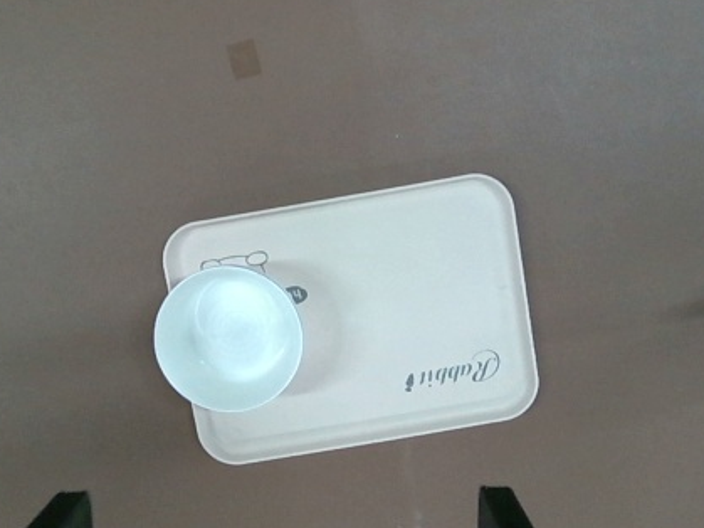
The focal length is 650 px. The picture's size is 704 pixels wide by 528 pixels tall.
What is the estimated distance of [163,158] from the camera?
55.6 centimetres

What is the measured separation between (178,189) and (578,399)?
40.1 cm

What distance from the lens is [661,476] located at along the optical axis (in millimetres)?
604

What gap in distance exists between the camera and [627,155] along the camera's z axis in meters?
0.57

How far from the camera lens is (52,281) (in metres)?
0.57

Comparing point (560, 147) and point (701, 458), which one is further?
point (701, 458)

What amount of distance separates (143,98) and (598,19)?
1.287ft

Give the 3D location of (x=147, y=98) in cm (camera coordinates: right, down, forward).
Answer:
(-17.6, -14.2, 54.8)

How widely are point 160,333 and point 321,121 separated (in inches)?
8.75

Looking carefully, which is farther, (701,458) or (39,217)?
(701,458)

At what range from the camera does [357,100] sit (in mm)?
554

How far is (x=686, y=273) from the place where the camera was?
58.2cm

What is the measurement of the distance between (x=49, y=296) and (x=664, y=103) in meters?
0.56

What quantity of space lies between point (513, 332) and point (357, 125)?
0.23m

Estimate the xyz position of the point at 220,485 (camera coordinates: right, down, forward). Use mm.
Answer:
(-120, 202, 594)

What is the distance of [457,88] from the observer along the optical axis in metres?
0.56

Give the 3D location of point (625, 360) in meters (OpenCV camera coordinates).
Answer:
(0.244, 0.086, 0.590)

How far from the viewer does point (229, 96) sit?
0.55 meters

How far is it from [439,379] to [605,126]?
26.2cm

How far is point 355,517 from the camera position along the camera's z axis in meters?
0.60
